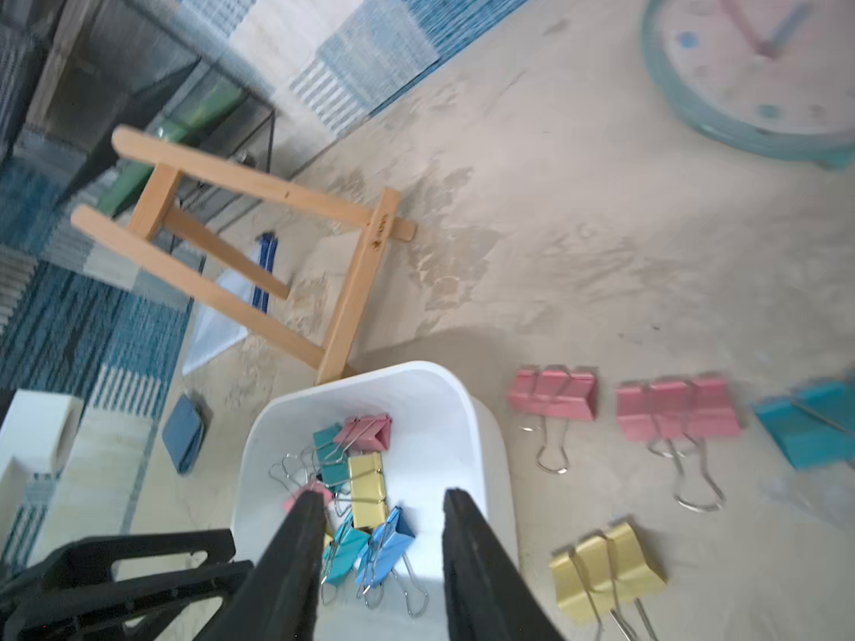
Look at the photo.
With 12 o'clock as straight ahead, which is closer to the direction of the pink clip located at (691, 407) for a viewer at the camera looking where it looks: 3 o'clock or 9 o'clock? 3 o'clock
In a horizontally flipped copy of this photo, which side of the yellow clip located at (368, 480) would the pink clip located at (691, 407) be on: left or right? left
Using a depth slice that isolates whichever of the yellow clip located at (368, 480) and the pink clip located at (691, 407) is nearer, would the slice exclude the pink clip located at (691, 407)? no
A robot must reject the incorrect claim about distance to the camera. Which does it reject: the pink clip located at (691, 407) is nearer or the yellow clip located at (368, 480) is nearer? the yellow clip is nearer
